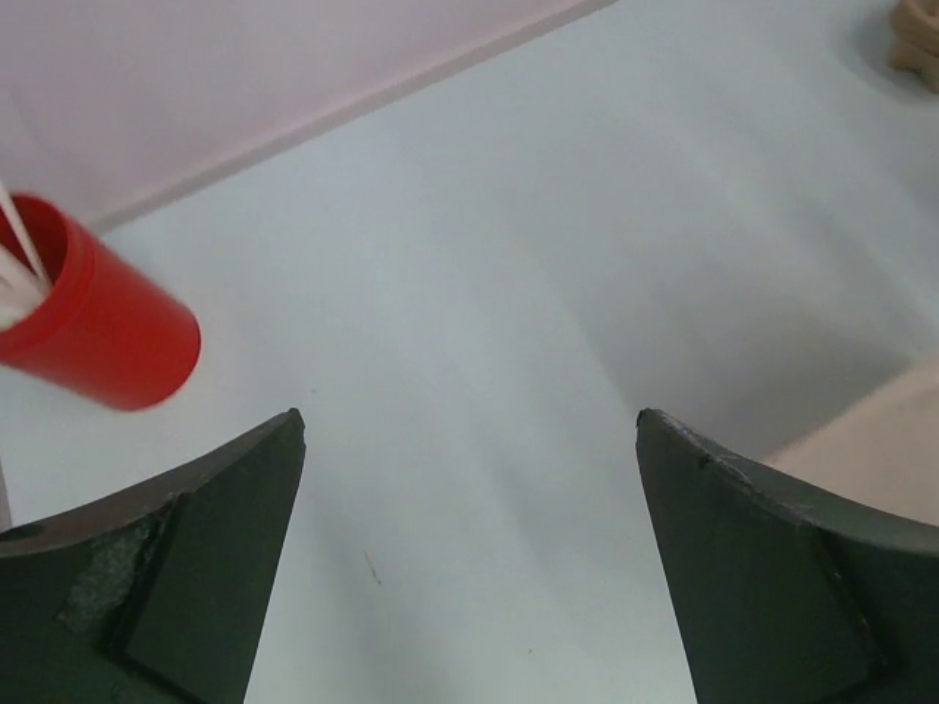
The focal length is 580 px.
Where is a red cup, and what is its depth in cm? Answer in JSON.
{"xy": [109, 336], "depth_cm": 38.5}
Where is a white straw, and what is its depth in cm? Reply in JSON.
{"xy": [11, 213], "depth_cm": 36.3}
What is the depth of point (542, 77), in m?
0.55
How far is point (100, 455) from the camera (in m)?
0.45
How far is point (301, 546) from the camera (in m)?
0.42
